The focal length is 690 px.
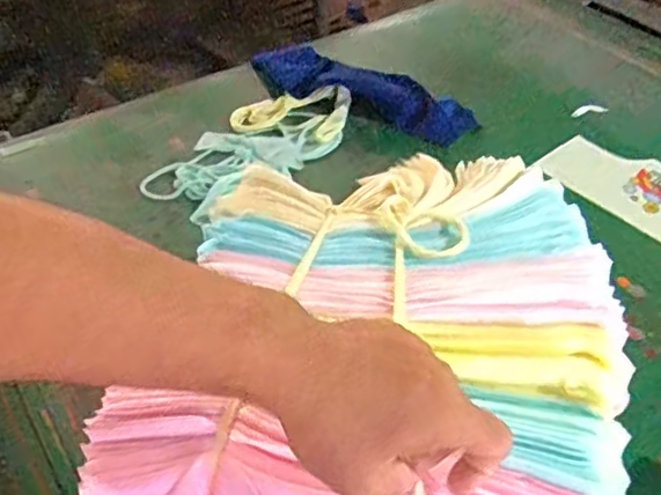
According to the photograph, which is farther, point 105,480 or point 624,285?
point 624,285

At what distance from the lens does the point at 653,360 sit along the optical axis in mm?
700

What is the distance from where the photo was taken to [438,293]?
528mm

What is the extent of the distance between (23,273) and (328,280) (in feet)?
0.963

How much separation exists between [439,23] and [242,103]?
384mm

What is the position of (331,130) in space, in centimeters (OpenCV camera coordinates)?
(0.2, -16.5, 96.5)

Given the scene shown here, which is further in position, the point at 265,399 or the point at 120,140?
the point at 120,140

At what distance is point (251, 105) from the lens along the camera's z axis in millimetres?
1016

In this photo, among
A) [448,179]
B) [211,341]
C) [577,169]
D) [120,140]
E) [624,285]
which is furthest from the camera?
[120,140]

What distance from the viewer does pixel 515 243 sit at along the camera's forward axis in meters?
0.556

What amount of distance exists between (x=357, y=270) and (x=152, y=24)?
178.2 centimetres

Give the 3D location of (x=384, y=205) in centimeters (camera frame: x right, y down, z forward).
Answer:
(4.8, -3.7, 60.7)

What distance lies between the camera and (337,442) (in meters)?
0.359

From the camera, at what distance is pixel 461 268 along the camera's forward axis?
54.3cm

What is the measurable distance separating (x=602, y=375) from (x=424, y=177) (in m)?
0.248

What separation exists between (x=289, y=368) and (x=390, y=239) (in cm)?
25.6

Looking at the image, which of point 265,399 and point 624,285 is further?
point 624,285

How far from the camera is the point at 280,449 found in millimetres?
446

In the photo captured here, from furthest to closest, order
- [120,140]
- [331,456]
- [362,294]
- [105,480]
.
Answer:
[120,140]
[362,294]
[105,480]
[331,456]

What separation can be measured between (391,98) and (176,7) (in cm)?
129.3

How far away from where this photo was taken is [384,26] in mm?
1214

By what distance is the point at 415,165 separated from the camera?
670mm

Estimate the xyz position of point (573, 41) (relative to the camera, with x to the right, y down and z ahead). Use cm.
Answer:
(40.6, -34.5, 114.5)
